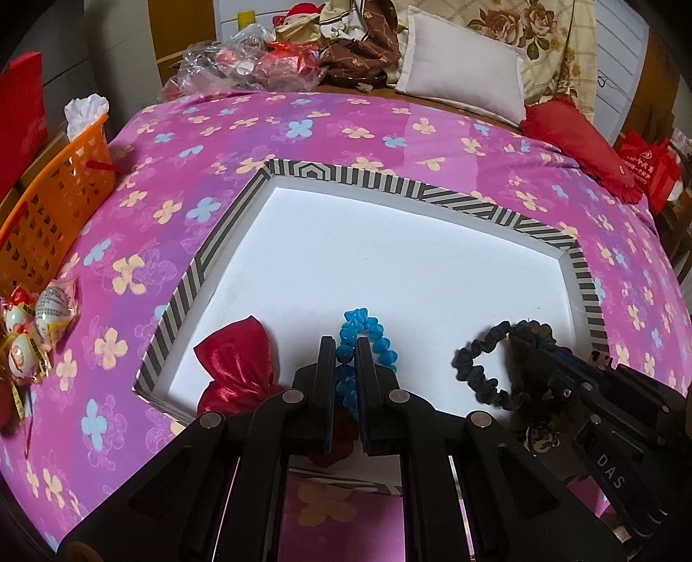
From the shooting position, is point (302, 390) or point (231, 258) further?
point (231, 258)

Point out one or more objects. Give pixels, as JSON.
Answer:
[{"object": "blue bracelet", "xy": [345, 353]}]

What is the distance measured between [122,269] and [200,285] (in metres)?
0.11

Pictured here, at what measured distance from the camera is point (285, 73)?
19.81 inches

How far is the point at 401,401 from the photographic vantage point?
75mm

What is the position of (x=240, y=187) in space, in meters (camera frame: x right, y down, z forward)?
(-0.112, -0.105, 0.265)

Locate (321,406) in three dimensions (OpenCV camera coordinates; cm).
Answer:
(-0.7, 3.8, 7.6)

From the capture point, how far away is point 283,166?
230 millimetres

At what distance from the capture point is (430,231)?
0.754 feet

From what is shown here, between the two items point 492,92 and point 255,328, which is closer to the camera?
point 255,328

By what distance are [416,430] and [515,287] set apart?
197mm

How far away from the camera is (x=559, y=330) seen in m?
0.18

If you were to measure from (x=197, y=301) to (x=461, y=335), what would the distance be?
7.53 inches

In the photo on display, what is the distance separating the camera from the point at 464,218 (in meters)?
0.23

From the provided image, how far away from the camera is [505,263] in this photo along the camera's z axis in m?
0.22

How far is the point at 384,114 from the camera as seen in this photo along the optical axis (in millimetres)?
393

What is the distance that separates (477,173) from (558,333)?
0.21 meters

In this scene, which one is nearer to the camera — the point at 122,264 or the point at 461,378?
the point at 461,378
